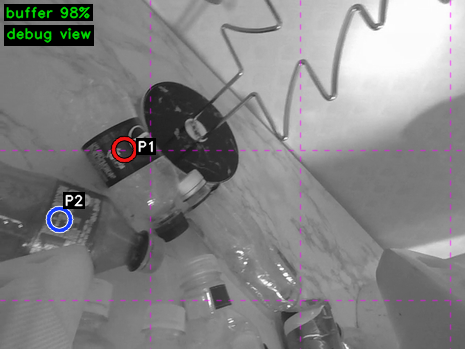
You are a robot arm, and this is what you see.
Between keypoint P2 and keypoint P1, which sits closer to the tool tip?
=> keypoint P2
